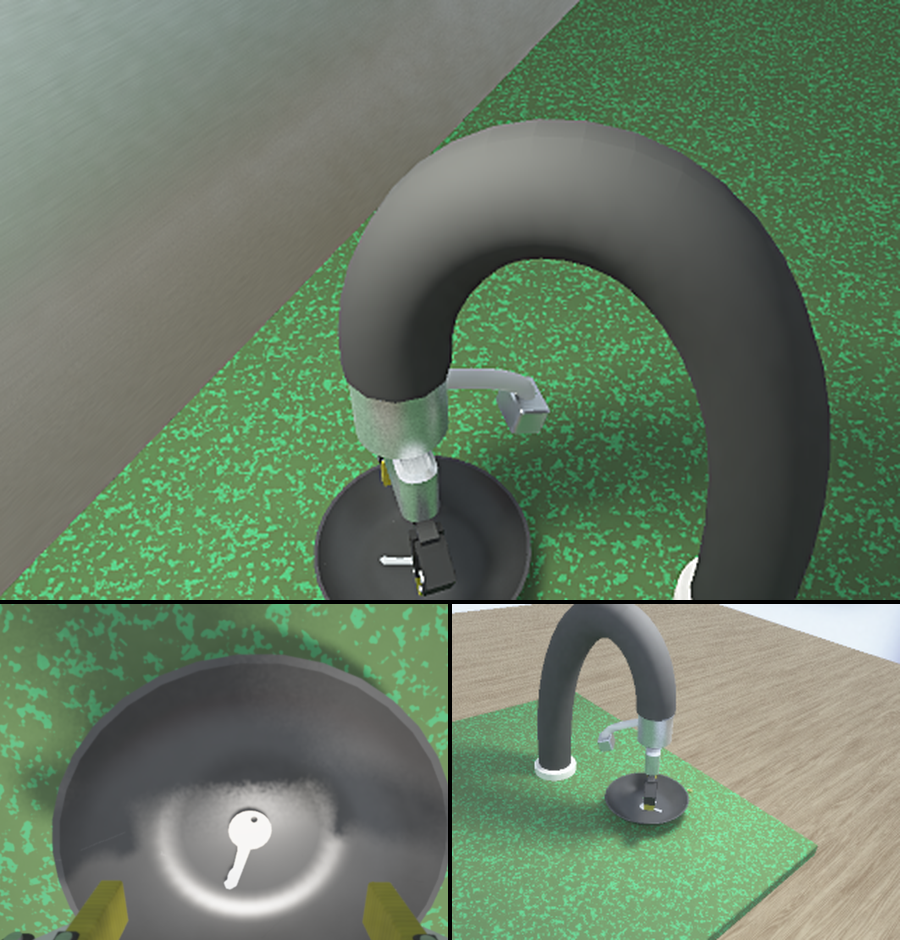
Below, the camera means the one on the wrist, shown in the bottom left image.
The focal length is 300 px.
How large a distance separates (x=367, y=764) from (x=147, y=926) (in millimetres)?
138

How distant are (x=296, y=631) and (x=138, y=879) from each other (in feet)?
0.47

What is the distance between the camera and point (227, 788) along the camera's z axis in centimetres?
15.2

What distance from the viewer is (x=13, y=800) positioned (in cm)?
16.2

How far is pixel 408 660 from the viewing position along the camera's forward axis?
0.444ft

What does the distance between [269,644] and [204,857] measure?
112 millimetres

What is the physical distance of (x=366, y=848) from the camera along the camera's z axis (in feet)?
0.50

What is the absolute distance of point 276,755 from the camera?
14.6cm

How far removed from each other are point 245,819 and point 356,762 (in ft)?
0.20

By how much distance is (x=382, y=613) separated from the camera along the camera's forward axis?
0.427ft

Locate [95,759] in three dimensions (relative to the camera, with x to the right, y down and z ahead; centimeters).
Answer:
(-5.1, -0.5, 12.5)

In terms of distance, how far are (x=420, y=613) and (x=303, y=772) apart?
0.09m

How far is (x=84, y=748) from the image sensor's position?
11.7cm

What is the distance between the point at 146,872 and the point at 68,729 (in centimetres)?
8.2

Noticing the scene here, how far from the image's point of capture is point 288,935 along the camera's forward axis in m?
0.17

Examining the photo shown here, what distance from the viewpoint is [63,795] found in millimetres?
123

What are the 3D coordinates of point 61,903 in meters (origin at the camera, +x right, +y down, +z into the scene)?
(-0.095, 0.077, 0.181)

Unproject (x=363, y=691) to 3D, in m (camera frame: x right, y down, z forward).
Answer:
(0.051, -0.029, 0.108)
